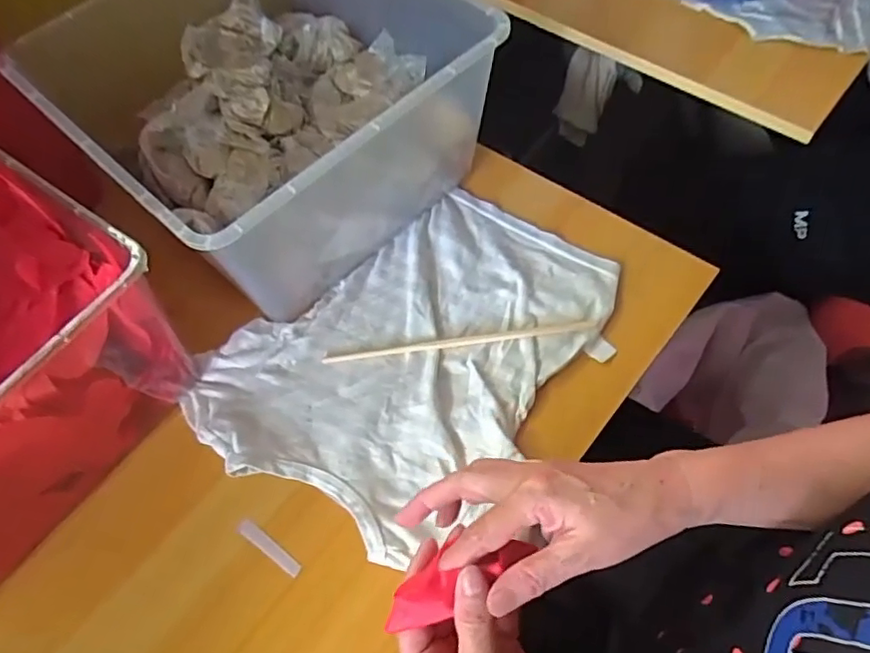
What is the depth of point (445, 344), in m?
0.487
